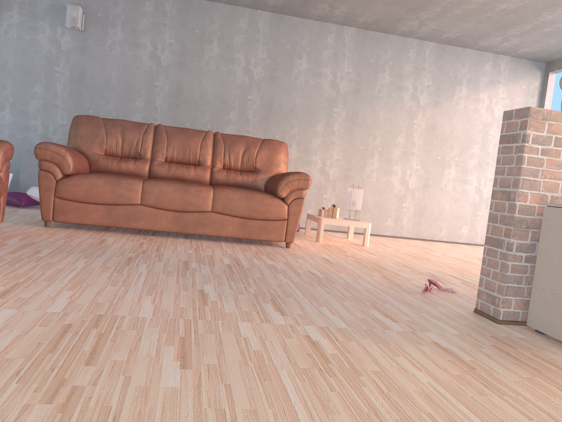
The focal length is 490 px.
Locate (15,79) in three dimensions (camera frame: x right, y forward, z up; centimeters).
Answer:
(-283, 518, 139)

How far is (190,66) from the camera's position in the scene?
5.52 metres

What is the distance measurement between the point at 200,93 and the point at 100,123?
1.41 metres

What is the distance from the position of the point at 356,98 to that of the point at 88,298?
4598 millimetres

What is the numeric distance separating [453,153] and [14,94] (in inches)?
204

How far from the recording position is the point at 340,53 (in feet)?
19.1

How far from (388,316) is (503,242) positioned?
0.69 meters

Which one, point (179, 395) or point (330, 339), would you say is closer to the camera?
point (179, 395)

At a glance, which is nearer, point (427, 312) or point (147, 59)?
point (427, 312)

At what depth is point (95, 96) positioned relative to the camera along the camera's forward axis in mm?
5350

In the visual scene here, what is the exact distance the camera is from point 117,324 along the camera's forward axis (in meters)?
1.74

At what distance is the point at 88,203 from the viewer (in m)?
3.79

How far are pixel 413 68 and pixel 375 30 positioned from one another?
0.67 metres

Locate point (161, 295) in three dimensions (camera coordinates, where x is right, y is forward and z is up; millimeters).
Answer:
(-537, 2190, -379)

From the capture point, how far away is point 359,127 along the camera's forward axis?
19.5 ft

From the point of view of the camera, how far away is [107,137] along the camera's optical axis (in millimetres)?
4432

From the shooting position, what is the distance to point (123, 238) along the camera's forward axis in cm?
367

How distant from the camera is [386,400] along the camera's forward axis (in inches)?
53.8

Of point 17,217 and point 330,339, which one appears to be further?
point 17,217

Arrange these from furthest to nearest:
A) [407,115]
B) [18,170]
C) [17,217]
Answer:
[407,115]
[18,170]
[17,217]

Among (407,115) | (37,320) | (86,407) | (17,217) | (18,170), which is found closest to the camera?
(86,407)

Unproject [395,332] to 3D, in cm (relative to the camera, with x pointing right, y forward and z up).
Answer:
(48, 204, -51)

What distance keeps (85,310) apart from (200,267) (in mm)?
1098
